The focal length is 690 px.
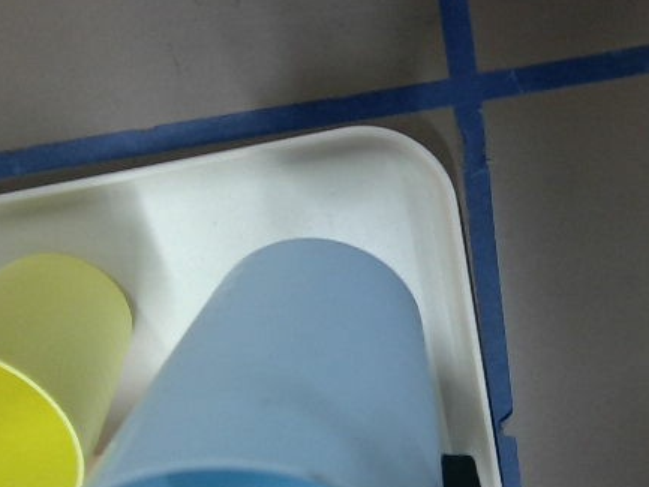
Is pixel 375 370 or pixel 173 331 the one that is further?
pixel 173 331

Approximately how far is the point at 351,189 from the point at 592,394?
143 millimetres

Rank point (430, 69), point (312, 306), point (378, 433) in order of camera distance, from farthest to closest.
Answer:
point (430, 69) → point (312, 306) → point (378, 433)

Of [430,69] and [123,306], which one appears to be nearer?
[430,69]

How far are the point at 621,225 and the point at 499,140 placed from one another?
0.061 metres

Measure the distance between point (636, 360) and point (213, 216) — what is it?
0.188 meters

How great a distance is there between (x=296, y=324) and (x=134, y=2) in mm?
152

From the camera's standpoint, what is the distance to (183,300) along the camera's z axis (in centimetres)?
28.7

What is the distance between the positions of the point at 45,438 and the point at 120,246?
0.075 metres

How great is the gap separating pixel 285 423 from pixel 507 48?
0.174 meters

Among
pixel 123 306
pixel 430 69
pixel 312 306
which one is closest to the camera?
pixel 312 306

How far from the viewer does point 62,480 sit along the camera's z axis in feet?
0.763

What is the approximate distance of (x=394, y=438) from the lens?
129 millimetres

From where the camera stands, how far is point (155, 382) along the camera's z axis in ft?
0.472

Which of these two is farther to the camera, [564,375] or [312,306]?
[564,375]

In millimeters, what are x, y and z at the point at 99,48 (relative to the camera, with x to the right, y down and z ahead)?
(-78, -68, 251)

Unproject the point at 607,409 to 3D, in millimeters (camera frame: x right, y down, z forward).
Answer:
(126, 74, 301)

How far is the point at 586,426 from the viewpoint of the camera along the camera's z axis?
0.305 m

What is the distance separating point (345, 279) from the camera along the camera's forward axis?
6.57 inches

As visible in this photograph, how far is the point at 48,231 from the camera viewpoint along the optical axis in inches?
10.94

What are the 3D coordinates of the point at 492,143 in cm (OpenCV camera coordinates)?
(6.3, -3.8, 25.6)

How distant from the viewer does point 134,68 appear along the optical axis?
25.3 centimetres

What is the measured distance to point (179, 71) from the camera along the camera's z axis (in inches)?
9.94
